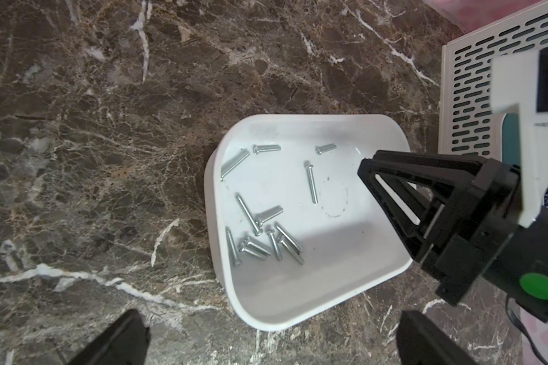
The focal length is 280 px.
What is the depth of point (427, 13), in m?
0.477
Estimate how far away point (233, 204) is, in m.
0.266
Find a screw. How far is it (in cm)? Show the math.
Pixel: (308, 165)
Endpoints: (307, 161), (316, 203)
Apparent size = sqrt((316 - 307)**2 + (203 - 161)**2) = 43 px
True size ~ 4.6 cm
Depth = focal length * true size / apparent size = 280 * 4.6 / 43 = 30.0 cm
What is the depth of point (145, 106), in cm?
23.6
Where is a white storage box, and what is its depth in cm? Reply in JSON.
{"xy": [355, 254], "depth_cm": 33.4}
